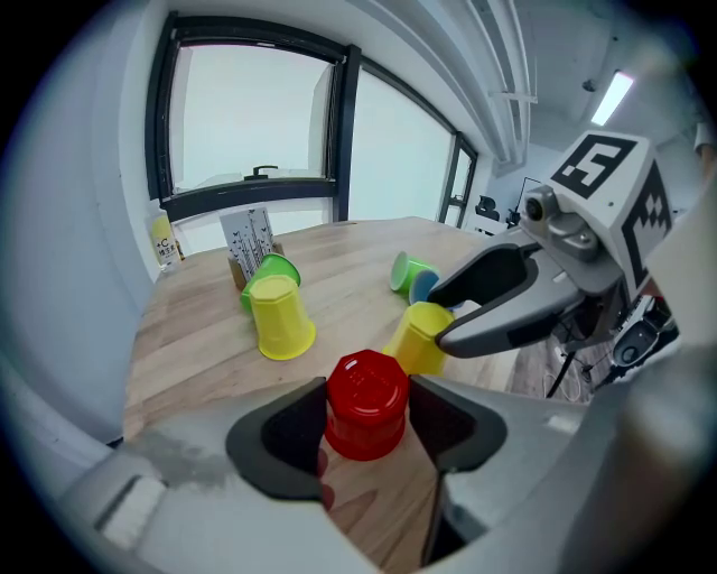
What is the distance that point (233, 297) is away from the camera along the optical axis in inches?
10.06

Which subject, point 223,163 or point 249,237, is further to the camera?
point 223,163

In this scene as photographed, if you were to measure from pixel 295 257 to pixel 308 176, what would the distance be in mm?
713

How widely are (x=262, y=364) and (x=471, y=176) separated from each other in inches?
128.85

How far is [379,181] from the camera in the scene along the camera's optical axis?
3.626 ft

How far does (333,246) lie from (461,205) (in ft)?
9.232

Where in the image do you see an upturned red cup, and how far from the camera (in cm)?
(366, 422), 8.4 cm

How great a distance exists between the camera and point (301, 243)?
1.578 ft

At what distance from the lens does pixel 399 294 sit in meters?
0.301

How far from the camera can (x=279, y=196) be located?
0.726 m

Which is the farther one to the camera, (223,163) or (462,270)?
(223,163)

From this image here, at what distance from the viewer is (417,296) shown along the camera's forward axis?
26.1cm

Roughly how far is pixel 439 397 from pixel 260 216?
0.360 m

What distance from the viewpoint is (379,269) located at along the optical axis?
1.230 feet

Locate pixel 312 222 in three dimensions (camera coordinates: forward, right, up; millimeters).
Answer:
(948, -299, 410)

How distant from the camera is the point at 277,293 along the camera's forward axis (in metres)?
0.153

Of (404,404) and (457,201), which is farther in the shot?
(457,201)

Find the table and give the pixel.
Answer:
(202, 326)

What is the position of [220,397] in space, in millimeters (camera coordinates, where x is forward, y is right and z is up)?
(125, -145, -109)
